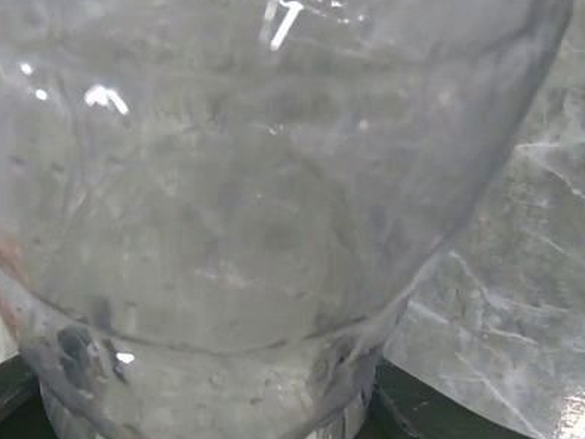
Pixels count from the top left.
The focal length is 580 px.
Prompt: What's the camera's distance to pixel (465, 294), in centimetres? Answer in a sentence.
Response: Pixel (465, 294) has a depth from the camera of 26.9 centimetres.

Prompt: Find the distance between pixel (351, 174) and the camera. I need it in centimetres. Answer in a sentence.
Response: The estimated depth of pixel (351, 174) from the camera is 28.6 centimetres.

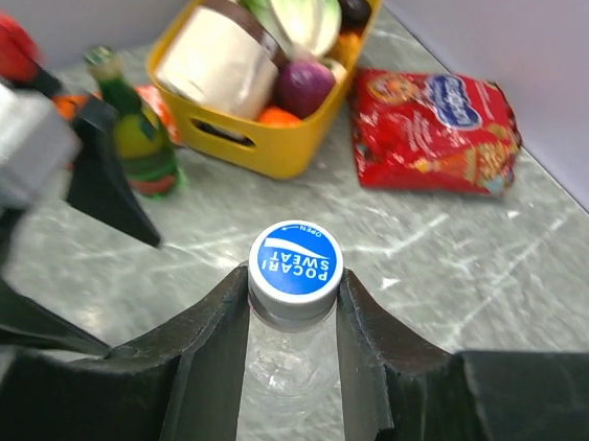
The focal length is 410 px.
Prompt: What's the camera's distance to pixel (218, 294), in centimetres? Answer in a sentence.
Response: Pixel (218, 294) has a depth from the camera of 11.6 centimetres.

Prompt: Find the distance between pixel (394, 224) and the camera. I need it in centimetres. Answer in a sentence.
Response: The estimated depth of pixel (394, 224) from the camera is 50.3 centimetres.

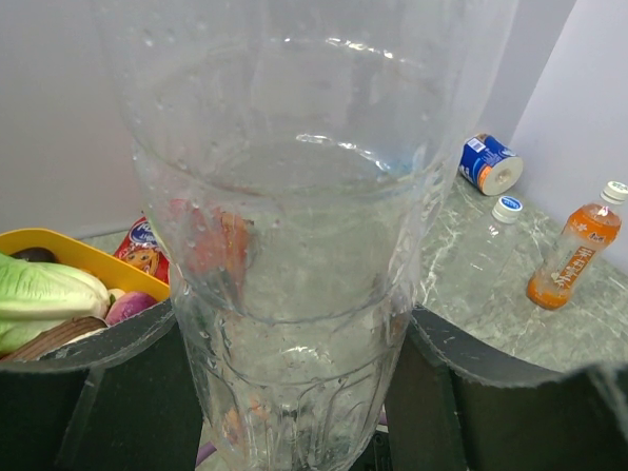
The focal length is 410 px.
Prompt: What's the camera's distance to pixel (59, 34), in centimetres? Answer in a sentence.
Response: Pixel (59, 34) has a depth from the camera of 49.5 centimetres.

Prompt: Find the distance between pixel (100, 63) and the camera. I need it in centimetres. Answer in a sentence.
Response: The estimated depth of pixel (100, 63) from the camera is 53.5 centimetres.

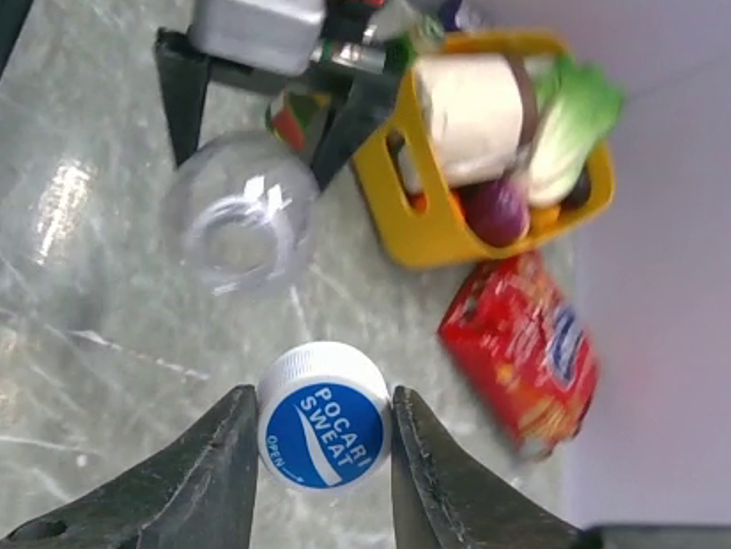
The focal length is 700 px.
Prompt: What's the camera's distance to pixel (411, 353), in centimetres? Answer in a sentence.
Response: Pixel (411, 353) has a depth from the camera of 70.3 centimetres.

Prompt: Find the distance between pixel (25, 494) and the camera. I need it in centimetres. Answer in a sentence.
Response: The estimated depth of pixel (25, 494) from the camera is 44.0 centimetres.

